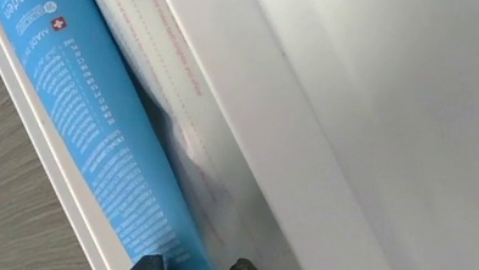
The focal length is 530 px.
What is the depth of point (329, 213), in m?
0.152
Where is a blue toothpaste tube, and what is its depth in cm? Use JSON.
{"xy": [53, 23], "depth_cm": 14.7}
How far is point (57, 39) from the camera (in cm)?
14.7
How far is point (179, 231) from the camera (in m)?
0.146
